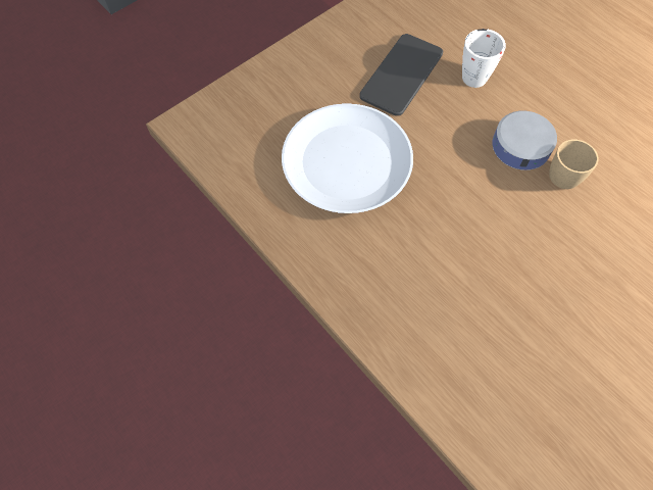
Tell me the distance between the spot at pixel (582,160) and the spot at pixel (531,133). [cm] 8.1
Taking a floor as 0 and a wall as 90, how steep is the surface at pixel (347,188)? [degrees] 0
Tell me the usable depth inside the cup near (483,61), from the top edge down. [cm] 7.0
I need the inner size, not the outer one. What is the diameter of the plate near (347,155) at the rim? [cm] 18.1
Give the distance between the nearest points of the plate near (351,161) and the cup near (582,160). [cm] 19.2
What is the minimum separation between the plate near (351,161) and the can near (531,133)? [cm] 12.1
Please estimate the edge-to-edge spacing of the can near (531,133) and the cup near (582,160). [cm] 0.6
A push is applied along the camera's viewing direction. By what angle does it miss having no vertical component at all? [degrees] 64
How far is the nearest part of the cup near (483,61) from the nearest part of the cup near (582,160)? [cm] 15.6
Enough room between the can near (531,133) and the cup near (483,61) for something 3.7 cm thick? Yes.
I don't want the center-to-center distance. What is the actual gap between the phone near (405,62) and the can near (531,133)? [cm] 13.5
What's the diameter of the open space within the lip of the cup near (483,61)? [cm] 5.2
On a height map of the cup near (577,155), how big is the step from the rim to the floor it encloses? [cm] 4.8
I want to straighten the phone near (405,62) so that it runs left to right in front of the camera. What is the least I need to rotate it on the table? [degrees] 59
